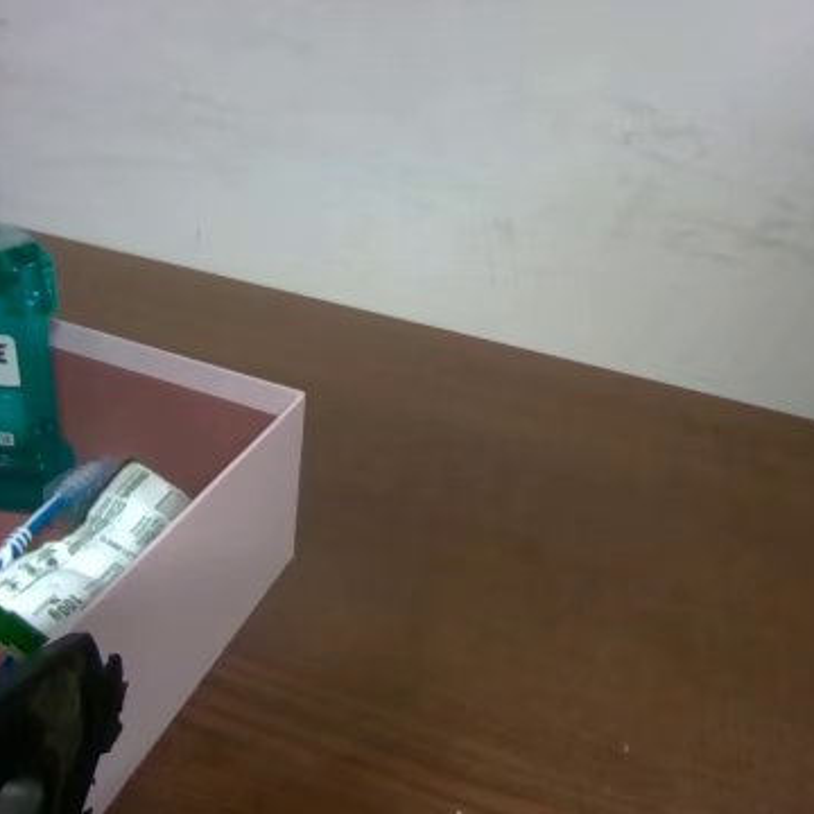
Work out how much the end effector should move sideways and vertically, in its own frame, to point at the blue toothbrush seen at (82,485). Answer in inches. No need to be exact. left by 7 inches, then down by 4 inches
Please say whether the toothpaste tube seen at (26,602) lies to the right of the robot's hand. no
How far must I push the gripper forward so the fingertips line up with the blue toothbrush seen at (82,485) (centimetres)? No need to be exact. 22 centimetres
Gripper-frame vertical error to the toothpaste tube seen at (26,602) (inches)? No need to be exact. down by 4 inches
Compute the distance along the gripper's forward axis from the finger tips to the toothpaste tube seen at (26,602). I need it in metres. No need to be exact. 0.13 metres
